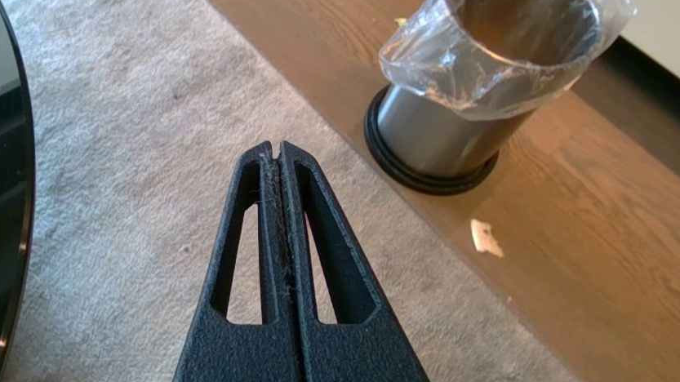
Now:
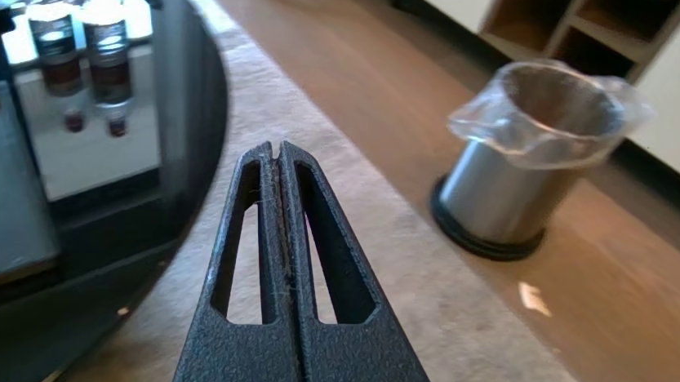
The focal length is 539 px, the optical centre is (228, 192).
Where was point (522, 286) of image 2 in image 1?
[472, 224]
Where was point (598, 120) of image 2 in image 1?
[569, 25]
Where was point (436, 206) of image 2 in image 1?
[372, 133]
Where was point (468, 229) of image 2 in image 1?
[408, 162]
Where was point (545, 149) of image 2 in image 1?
[501, 92]
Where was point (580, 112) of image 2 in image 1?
[544, 13]
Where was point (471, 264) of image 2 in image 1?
[414, 206]
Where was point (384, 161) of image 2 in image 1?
[309, 79]
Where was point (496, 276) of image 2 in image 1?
[444, 216]
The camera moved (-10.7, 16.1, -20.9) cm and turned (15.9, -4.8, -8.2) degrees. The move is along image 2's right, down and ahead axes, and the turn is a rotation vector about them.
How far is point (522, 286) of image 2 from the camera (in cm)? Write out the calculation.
In image 1: (472, 224)
Lens distortion: small
Corrected for the turn = (472, 224) rotated by (-15.9, 4.8, 8.2) degrees = (529, 429)
Parallax in y = 429 - 286 = 143 px
Pixels from centre = 429 - 192 = 237 px
Depth = (focal length * move down - pixels from centre * move ahead) / parallax = (539 * 16.1 - 237 * (-20.9)) / 143 = (8677.9 - (-4953.3)) / 143 = 13631.2 / 143 = 95.3 cm
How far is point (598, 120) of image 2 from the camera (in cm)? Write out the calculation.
In image 1: (569, 25)
Lens distortion: small
Corrected for the turn = (569, 25) rotated by (-15.9, 4.8, 8.2) degrees = (633, 228)
Parallax in y = 228 - 120 = 108 px
Pixels from centre = 228 - 192 = 36 px
Depth = (focal length * move down - pixels from centre * move ahead) / parallax = (539 * 16.1 - 36 * (-20.9)) / 108 = (8677.9 - (-752.4)) / 108 = 9430.3 / 108 = 87.3 cm
